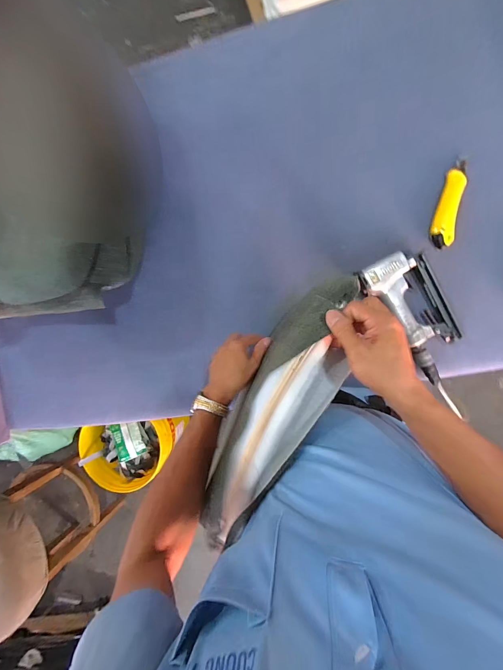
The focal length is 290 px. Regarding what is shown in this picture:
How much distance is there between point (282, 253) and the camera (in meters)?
0.59

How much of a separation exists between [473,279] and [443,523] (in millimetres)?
471

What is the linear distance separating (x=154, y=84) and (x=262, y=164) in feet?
0.91

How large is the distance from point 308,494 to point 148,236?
54.9 centimetres

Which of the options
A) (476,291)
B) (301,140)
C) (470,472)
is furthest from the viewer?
(301,140)

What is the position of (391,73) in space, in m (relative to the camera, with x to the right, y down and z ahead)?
(0.271, -0.505, 0.564)

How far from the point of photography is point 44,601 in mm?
1489

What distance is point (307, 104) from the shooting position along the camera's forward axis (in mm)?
610

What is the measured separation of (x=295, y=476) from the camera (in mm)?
333

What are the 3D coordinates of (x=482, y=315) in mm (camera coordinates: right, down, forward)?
(427, -36, 537)

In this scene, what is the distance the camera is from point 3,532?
2.977 ft

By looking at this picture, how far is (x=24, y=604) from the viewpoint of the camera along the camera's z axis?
37.14 inches

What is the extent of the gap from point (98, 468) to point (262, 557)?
1.11 meters

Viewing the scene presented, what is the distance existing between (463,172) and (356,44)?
35.1 cm

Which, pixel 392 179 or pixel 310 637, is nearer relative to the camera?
pixel 310 637

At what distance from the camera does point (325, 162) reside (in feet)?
1.94

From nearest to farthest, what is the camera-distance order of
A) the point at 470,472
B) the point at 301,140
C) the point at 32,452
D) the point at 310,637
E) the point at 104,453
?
the point at 310,637, the point at 470,472, the point at 301,140, the point at 32,452, the point at 104,453

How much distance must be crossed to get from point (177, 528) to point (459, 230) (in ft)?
2.18

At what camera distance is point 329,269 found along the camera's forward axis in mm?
570

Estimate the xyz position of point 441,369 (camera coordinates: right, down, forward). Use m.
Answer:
(0.365, 0.067, 0.555)

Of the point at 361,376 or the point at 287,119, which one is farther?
the point at 287,119

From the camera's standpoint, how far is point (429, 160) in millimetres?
545

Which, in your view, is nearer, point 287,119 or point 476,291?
point 476,291
